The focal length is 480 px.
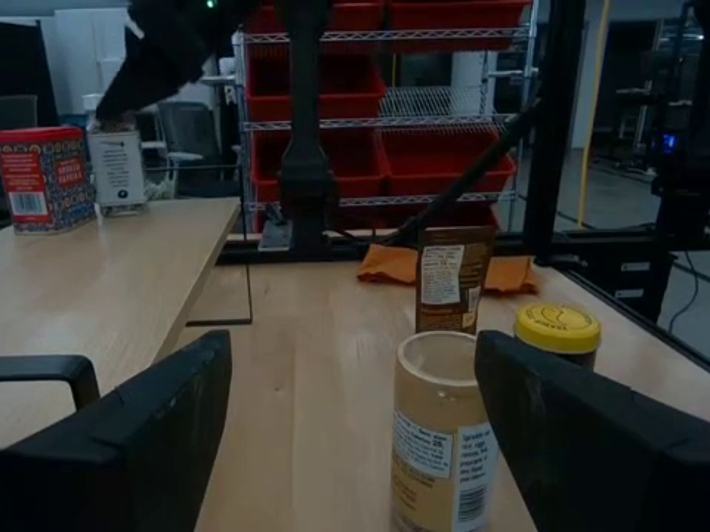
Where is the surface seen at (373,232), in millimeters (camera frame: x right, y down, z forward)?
(32, -61, 890)

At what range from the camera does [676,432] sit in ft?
0.216

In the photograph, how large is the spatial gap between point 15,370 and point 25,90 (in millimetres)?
4304

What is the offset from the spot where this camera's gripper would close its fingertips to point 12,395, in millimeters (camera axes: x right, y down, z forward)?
(-115, 24, 40)

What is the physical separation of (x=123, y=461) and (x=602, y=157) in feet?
19.184

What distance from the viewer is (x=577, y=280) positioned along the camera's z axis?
68.7 centimetres

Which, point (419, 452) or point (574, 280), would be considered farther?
point (574, 280)

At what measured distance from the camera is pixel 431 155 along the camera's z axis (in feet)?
7.351

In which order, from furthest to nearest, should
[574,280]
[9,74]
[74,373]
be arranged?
[9,74] → [574,280] → [74,373]

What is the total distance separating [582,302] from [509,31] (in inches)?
69.02

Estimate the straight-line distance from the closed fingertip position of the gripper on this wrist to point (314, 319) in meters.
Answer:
0.454

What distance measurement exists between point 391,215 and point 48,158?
182.4 cm

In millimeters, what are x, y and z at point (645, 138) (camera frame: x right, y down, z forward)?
(2882, -1276, 5022)

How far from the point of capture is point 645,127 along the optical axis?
5030mm

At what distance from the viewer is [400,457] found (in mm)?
271

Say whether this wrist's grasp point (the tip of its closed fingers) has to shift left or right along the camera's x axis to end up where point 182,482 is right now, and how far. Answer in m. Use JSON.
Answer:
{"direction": "left", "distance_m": 0.028}

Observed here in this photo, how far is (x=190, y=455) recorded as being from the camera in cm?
7.7

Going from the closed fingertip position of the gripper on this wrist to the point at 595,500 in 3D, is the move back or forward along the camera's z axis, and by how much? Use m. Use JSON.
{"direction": "back", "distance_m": 0.037}

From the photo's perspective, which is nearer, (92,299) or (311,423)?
(92,299)

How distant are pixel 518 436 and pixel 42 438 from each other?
3.11 inches

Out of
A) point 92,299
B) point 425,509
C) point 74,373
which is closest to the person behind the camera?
point 74,373

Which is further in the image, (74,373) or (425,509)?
(425,509)

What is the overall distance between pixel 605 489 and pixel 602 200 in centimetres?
464.8

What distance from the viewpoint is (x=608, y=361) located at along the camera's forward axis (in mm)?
479

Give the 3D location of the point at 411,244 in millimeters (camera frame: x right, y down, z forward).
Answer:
(89, -34, 777)

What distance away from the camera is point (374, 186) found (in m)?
2.070

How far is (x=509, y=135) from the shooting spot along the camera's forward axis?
0.748 metres
